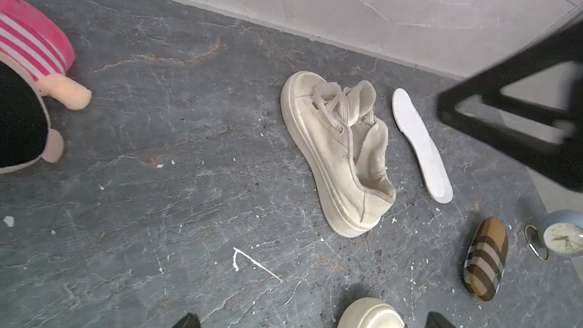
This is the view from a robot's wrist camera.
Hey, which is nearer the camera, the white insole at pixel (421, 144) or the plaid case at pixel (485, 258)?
plaid case
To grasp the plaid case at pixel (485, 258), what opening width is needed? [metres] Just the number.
0.065
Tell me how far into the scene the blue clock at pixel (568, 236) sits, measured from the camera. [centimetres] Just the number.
51.7
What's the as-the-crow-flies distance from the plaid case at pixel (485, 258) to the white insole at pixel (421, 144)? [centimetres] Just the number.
22.1
